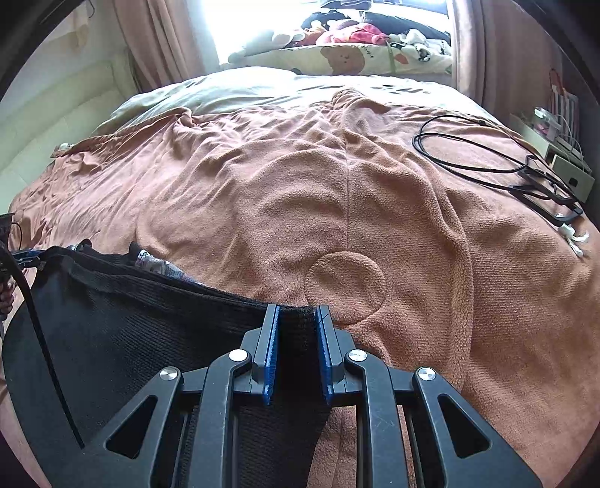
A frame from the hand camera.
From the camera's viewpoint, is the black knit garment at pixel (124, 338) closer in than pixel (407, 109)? Yes.
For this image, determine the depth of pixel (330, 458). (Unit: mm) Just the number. 92
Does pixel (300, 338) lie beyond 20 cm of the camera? No.
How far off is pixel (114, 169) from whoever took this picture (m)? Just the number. 0.459
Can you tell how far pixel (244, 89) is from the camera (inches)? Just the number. 23.2
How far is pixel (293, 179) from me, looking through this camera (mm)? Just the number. 216
